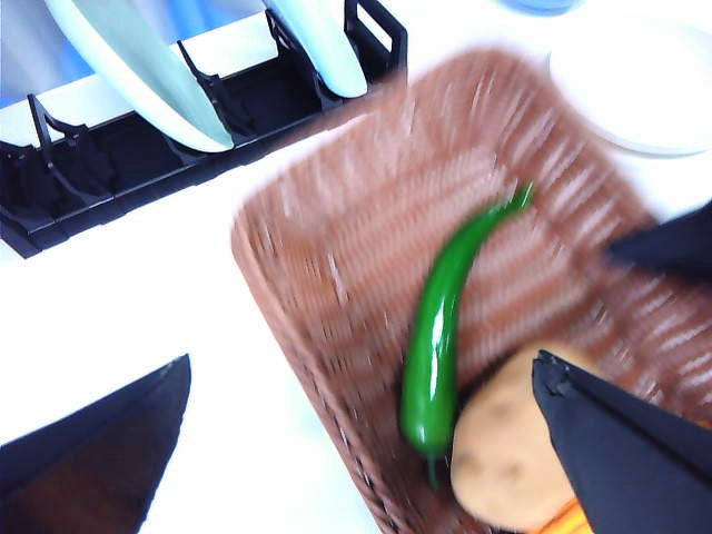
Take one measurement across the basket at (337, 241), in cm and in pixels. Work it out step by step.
True size ≈ 24.2 cm
Edge pixels: (303, 385), (639, 203)
Size in the image = √((639 - 303)² + (385 - 203)²) = 382 px
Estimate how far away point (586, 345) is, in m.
0.344
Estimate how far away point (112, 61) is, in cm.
34.4
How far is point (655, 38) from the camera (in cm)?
56.0
